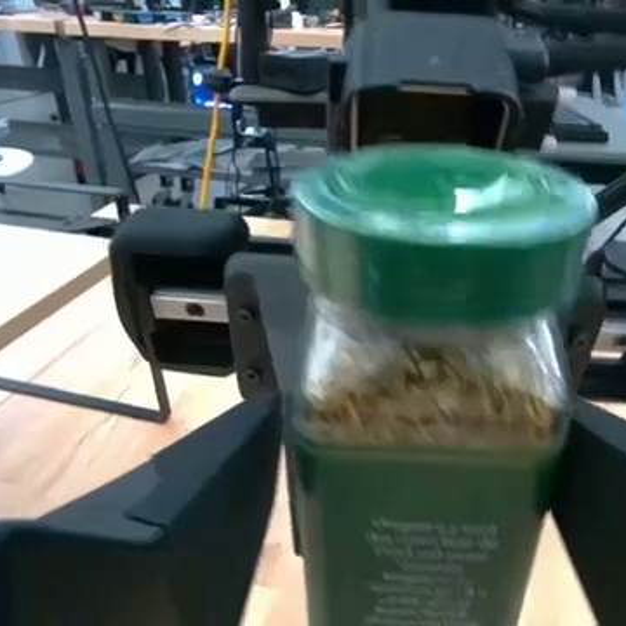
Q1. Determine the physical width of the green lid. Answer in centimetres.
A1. 4 centimeters

